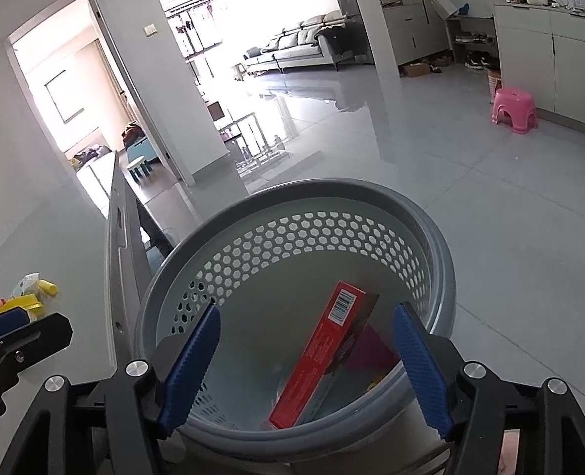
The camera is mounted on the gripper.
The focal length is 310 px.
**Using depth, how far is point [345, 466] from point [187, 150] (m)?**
Roughly 2.40 metres

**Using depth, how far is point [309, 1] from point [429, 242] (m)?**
Roughly 5.46 metres

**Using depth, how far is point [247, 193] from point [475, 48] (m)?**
Roughly 3.28 metres

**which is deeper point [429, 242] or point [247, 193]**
Point [247, 193]

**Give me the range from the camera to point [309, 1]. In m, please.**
Roughly 3.97 metres

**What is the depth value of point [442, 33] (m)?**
Roughly 2.91 metres

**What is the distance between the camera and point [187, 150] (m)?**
Roughly 2.29 metres

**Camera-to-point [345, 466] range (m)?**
Roughly 0.30 metres

